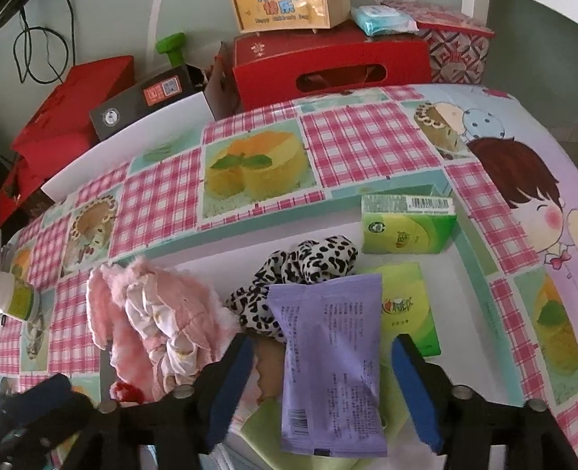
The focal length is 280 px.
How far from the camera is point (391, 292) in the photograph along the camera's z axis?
0.158 meters

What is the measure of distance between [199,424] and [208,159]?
289 millimetres

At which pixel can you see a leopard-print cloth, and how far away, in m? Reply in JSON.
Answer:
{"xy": [306, 263], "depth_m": 0.161}

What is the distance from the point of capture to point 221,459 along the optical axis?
0.422 ft

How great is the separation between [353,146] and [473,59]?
1.483ft

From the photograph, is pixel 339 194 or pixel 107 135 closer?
pixel 339 194

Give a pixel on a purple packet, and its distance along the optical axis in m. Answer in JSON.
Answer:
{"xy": [333, 362], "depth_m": 0.124}

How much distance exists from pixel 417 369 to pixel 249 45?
0.550 meters

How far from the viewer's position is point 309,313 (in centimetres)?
13.2

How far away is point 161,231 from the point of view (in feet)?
0.867

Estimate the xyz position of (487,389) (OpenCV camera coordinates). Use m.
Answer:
(0.131, 0.100, 0.126)

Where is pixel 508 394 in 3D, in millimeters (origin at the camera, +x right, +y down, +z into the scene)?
(144, 102, 115)

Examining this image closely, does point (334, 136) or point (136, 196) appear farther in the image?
point (136, 196)

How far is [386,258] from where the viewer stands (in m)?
0.197

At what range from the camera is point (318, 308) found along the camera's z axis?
0.132m

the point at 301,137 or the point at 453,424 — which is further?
the point at 301,137

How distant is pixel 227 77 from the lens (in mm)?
476

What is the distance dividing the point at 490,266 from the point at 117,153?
1.725 feet

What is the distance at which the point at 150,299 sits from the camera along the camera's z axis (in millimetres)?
140

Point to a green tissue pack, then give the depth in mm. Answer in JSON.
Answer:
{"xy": [407, 227], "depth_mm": 166}
